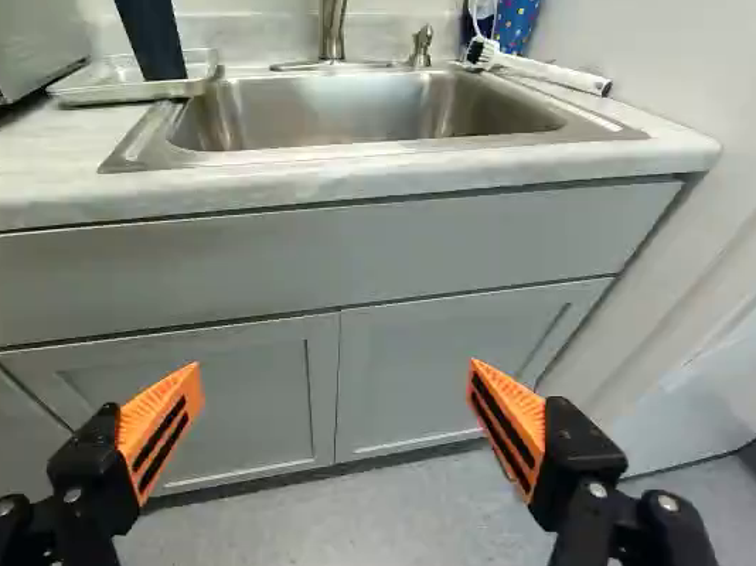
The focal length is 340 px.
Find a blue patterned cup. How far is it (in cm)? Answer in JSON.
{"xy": [517, 14], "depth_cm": 65.3}
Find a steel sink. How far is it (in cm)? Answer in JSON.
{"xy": [347, 113], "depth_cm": 74.2}
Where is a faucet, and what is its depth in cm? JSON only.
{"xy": [336, 4], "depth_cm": 62.4}
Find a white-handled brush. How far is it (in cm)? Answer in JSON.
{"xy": [552, 75], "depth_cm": 61.3}
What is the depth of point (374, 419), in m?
0.777
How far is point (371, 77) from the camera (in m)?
0.704
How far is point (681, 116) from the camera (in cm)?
46.1
